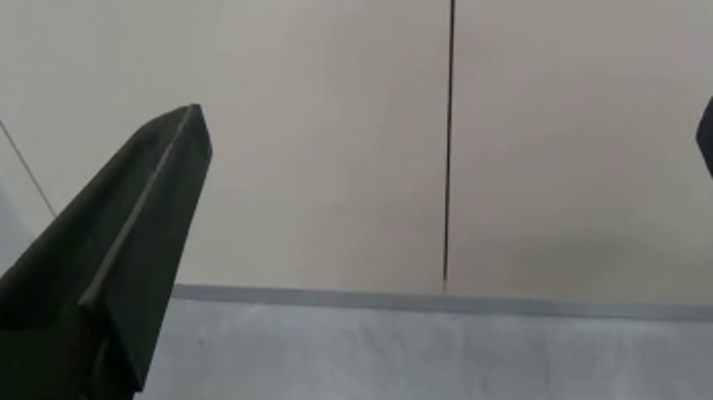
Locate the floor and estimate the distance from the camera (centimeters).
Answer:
(452, 388), 72.2 centimeters

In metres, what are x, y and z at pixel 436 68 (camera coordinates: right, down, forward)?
(0.058, -0.095, 0.471)

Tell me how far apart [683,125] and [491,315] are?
13.94 inches

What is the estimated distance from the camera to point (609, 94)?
46.7 cm

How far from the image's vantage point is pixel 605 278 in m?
0.618

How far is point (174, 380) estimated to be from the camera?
0.759 meters

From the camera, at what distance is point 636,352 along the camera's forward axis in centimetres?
72.6

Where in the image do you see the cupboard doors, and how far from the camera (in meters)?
[679,84], 0.453 meters

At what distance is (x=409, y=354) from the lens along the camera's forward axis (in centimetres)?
74.8

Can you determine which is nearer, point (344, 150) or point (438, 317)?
point (344, 150)

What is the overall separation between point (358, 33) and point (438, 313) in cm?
41.2

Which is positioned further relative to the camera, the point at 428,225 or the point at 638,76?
the point at 428,225

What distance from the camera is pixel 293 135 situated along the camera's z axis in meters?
0.535

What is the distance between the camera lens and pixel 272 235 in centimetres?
63.0

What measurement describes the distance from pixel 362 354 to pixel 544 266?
242 mm

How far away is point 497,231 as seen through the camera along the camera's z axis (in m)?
0.588

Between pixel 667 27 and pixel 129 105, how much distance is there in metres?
0.403

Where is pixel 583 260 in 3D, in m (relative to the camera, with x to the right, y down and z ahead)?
(0.209, 0.055, 0.603)
